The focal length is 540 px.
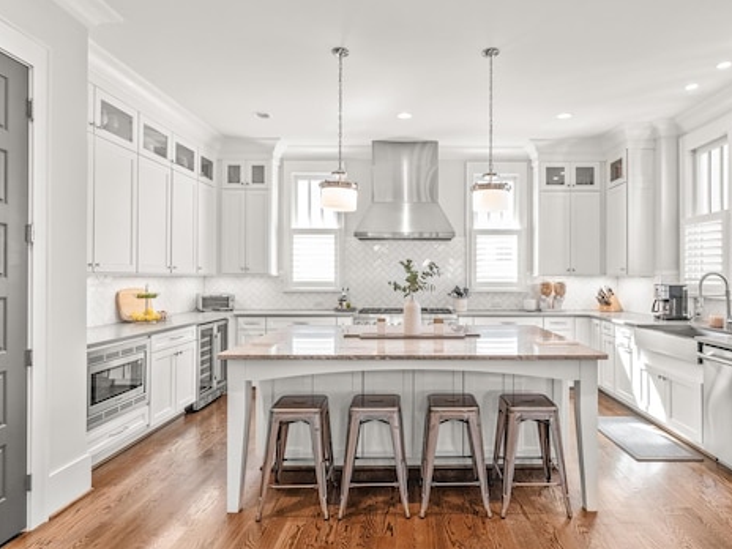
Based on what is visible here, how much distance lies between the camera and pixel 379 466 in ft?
11.8

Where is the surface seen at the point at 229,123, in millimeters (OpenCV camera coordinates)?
(-1465, -1636, 6007)

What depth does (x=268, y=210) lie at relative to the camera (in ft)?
21.8

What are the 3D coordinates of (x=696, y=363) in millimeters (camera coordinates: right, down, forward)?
(2470, 666, 3792)

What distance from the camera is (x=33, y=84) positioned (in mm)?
2953

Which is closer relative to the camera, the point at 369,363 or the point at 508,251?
the point at 369,363

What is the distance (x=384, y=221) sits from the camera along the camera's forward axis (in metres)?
6.38

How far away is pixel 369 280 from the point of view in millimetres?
6803

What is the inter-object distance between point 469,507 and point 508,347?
945 millimetres

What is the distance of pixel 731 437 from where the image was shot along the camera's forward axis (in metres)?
3.34

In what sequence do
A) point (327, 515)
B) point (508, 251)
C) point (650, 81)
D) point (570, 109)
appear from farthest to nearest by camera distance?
point (508, 251), point (570, 109), point (650, 81), point (327, 515)

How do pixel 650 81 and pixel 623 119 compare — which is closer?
pixel 650 81

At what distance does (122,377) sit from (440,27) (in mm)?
3338

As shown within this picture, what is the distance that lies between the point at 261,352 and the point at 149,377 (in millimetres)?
1942

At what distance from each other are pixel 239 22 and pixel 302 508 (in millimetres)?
3049

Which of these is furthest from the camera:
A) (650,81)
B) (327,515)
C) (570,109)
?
(570,109)

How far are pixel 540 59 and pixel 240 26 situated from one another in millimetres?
2173

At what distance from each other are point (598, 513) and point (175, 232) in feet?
14.9

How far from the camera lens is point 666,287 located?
5.08 meters

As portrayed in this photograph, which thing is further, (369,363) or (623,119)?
(623,119)

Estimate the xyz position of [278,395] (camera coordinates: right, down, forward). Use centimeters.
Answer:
(-56, 78, 353)

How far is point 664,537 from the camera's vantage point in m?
2.62

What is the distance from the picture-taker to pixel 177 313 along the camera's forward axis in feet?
20.3
